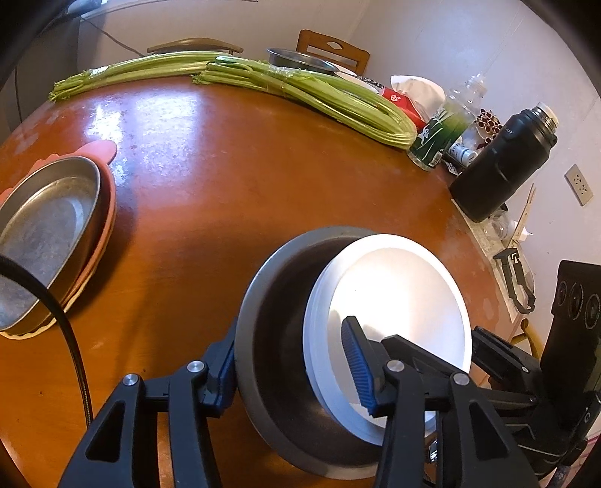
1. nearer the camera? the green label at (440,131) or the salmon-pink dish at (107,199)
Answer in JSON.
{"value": "salmon-pink dish"}
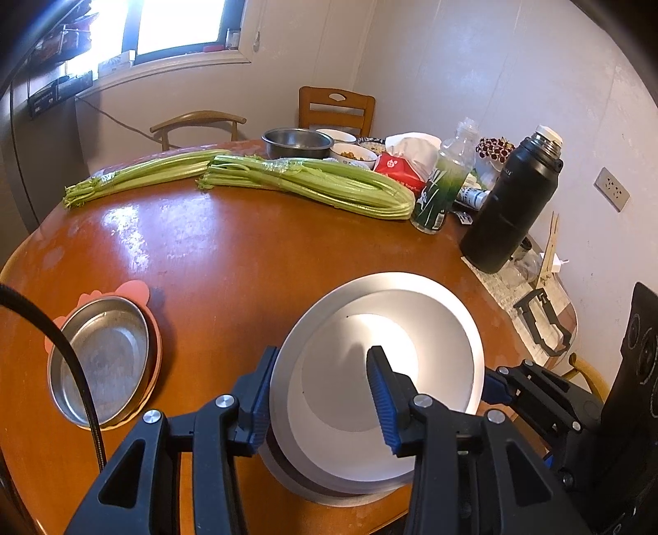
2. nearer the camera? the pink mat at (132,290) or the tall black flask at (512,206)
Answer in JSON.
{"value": "pink mat"}
